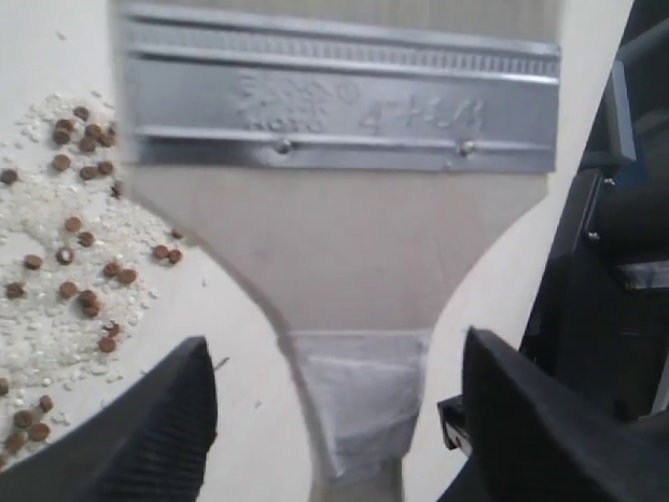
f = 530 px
Let me know the depth of point (35, 259). Measure in millimetres. A rough figure will do. Tell me briefly.
Answer: Looking through the camera, point (35, 259) is about 243 millimeters away.
Which is farther from the spot the photo was taken from, point (14, 262) or point (647, 191)? Answer in a sentence.
Answer: Of point (14, 262) and point (647, 191), the one farther from the camera is point (647, 191).
dist point (14, 262) to point (655, 189)? Measure in millimetres. A rough figure will do. Answer in a sentence.
Answer: The segment joining point (14, 262) and point (655, 189) has a length of 482 millimeters.
In this image, is point (437, 497) over 800 millimeters away from the camera?
Answer: nope
Find the distance between point (655, 189) and the camera. Measure in millimetres. A rough figure will do. Tell me briefly.
Answer: The camera's distance to point (655, 189) comes out to 465 millimeters.
